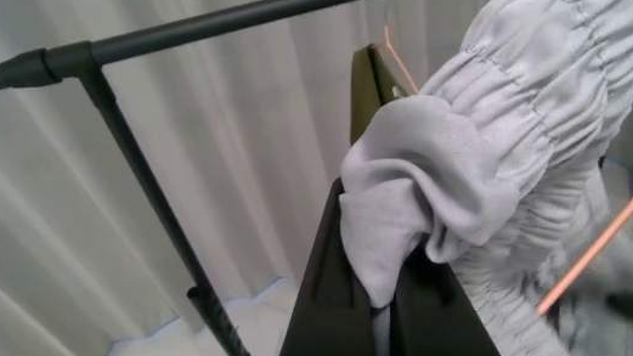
Q: Pixel [159, 352]: more than 3 metres from the lens or not? Return a boolean.
A: False
Q: i need the depth for pixel [277, 263]
(in m)
A: 1.49 metres or so.
Q: Please report the distance between the lens and pixel [30, 343]. (in m)
A: The camera is 1.34 metres from pixel [30, 343].
Q: So how far away from us is pixel [272, 202] in this picture, in m?
A: It's about 1.32 metres away.
Q: How far from the camera would you say pixel [232, 0] is, in m?
A: I'd say 0.98 metres.
Q: dist pixel [277, 263] to pixel [272, 202], in m?
A: I get 0.29 metres.
Q: Let me know whether pixel [95, 345] is farther from the camera than 0.7 metres. Return a boolean.
A: True
